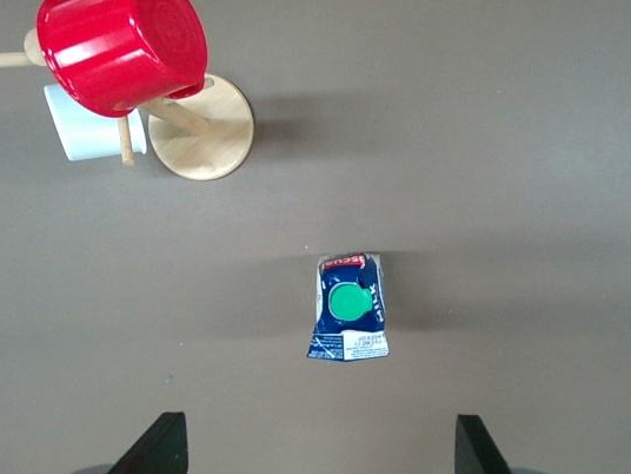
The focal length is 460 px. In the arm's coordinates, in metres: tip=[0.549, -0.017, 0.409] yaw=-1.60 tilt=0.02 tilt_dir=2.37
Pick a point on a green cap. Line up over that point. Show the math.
Green cap: pixel (350, 300)
Spot straight below the gripper: (341, 316)
Error right in the picture ≈ 0.008 m
Error up in the picture ≈ 0.014 m
Picture right, in the arm's axes = (cos(yaw), sin(yaw)) = (cos(-1.60), sin(-1.60)) = (-0.029, -1.000)
Picture up, in the arm's axes = (-sin(yaw), cos(yaw)) = (1.000, -0.029)
Move = error right * picture right + error up * picture up = 0.008 * (-0.029, -1.000) + 0.014 * (1.000, -0.029) = (0.014, -0.008) m
Target = tip + move = (0.549, -0.017) + (0.014, -0.008) = (0.563, -0.025) m
Distance to move = sqrt(0.014^2 + (-0.008)^2) = 0.016 m
Lined up before moving (within 0.02 m)? 0.016 < 0.02, so yes
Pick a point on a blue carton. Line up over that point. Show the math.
Blue carton: pixel (350, 328)
Spot straight below the gripper: (341, 316)
Error right in the picture ≈ 0.007 m
Error up in the picture ≈ -0.011 m
Picture right, in the arm's axes = (cos(yaw), sin(yaw)) = (cos(-1.60), sin(-1.60)) = (-0.029, -1.000)
Picture up, in the arm's axes = (-sin(yaw), cos(yaw)) = (1.000, -0.029)
Move = error right * picture right + error up * picture up = 0.007 * (-0.029, -1.000) + (-0.011) * (1.000, -0.029) = (-0.011, -0.007) m
Target = tip + move = (0.549, -0.017) + (-0.011, -0.007) = (0.538, -0.024) m
Distance to move = sqrt((-0.011)^2 + (-0.007)^2) = 0.013 m
Lined up before moving (within 0.02 m)? 0.013 < 0.02, so yes
